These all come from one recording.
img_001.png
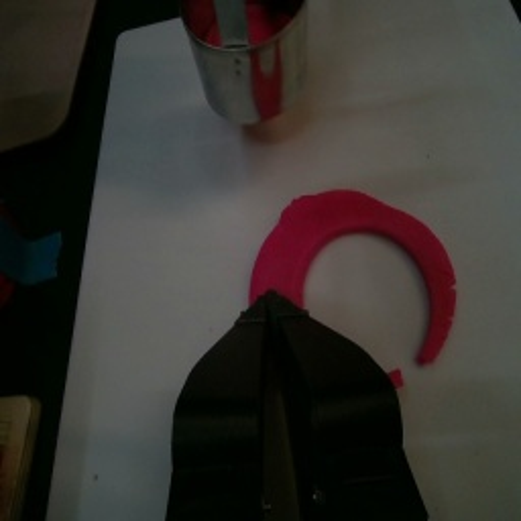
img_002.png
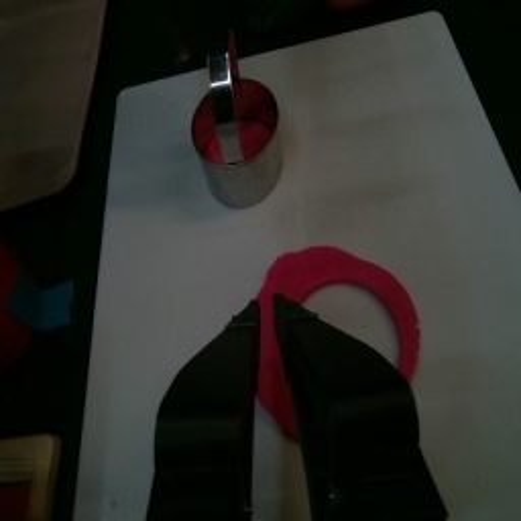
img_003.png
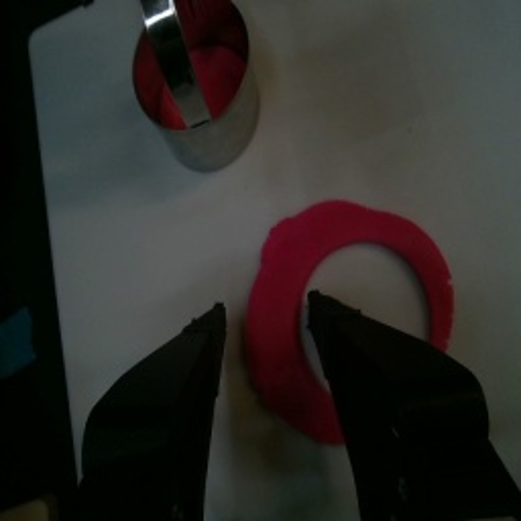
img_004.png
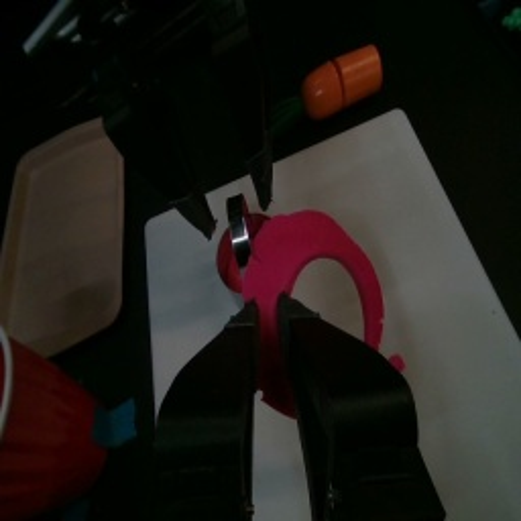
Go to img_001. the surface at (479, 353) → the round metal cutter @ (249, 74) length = 0.132 metres
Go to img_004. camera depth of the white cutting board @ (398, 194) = 0.291 metres
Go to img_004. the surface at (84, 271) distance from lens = 0.351 metres
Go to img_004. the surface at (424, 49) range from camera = 0.351 metres
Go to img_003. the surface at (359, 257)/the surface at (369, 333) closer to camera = the surface at (369, 333)
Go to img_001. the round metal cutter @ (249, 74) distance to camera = 0.138 metres
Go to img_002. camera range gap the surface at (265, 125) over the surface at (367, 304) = 0.034 metres
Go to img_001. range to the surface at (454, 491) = 0.118 metres
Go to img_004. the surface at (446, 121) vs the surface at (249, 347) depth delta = 0.212 metres
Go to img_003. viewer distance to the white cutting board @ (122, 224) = 0.187 metres
